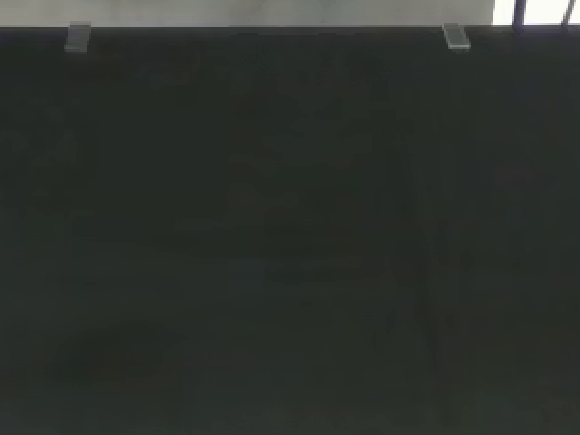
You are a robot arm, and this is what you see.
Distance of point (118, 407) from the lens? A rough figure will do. I'd estimate 27in.
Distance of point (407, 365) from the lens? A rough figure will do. I'd estimate 29in.
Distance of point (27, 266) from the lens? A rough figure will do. I'd estimate 31in.
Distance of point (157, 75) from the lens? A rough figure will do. I'd estimate 39in.
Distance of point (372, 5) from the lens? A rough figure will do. I'd estimate 51in.
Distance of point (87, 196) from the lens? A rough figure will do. I'd estimate 34in.
